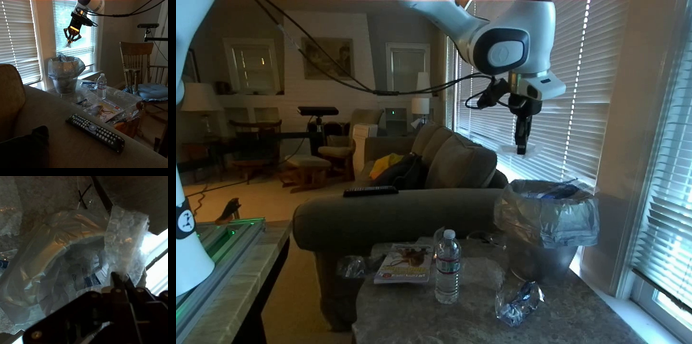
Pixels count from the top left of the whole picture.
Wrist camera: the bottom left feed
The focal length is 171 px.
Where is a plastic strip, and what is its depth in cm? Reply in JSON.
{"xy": [124, 239], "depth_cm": 16.6}
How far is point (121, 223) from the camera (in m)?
0.17
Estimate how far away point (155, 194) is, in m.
0.46
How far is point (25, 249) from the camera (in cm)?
29.6
